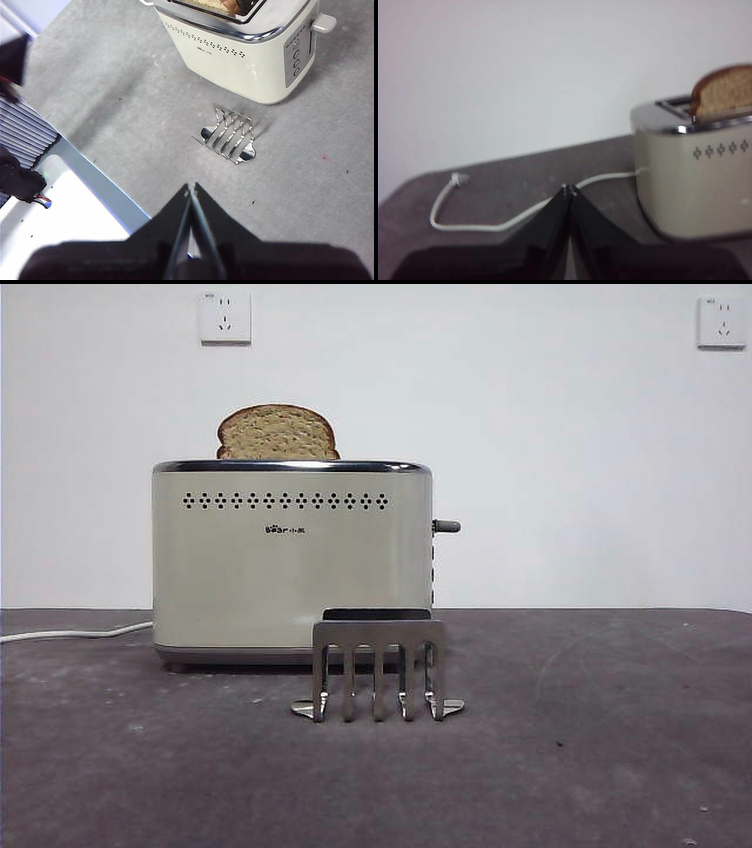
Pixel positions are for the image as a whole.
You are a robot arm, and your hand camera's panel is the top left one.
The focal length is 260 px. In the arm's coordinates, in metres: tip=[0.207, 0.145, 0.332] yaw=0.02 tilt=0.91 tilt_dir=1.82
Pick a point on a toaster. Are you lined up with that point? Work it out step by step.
Toaster: at (239, 44)
Going straight down, the gripper lands at: (251, 260)
Error right in the picture ≈ 0.026 m, ignoring height (the point only appears left of the landing spot because of the viewpoint)
Error up in the picture ≈ 0.251 m
Picture right, in the arm's axes = (cos(yaw), sin(yaw)) = (cos(0.02), sin(0.02)) = (1.000, 0.020)
Picture up, in the arm's axes = (-sin(yaw), cos(yaw)) = (-0.020, 1.000)
Move = error right · picture right + error up · picture up = 0.026 · (1.000, 0.020) + 0.251 · (-0.020, 1.000) = (0.021, 0.252) m
Target = tip + move = (0.207, 0.145) + (0.021, 0.252) = (0.228, 0.397) m
Distance to move = √(0.021² + 0.252²) = 0.253 m
Lined up (within 0.02 m)? 0.253 ≥ 0.02, so no
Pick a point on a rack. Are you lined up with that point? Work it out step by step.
Rack: at (229, 136)
Going straight down, the gripper lands at: (251, 260)
Error right in the picture ≈ -0.017 m
Error up in the picture ≈ 0.210 m
Picture right, in the arm's axes = (cos(yaw), sin(yaw)) = (cos(0.02), sin(0.02)) = (1.000, 0.020)
Picture up, in the arm's axes = (-sin(yaw), cos(yaw)) = (-0.020, 1.000)
Move = error right · picture right + error up · picture up = -0.017 · (1.000, 0.020) + 0.210 · (-0.020, 1.000) = (-0.021, 0.210) m
Target = tip + move = (0.207, 0.145) + (-0.021, 0.210) = (0.186, 0.355) m
Distance to move = √((-0.021)² + 0.210²) = 0.211 m
Lined up (within 0.02 m)? 0.211 ≥ 0.02, so no
